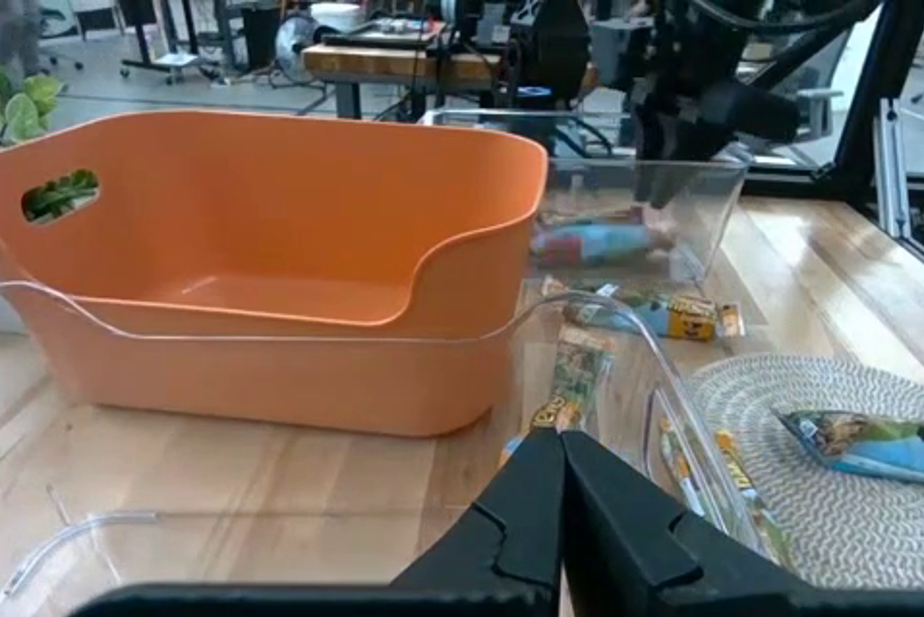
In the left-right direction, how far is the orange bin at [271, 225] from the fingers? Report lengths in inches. 7.1 inches left
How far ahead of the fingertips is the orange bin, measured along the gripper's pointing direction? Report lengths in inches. 13.7 inches
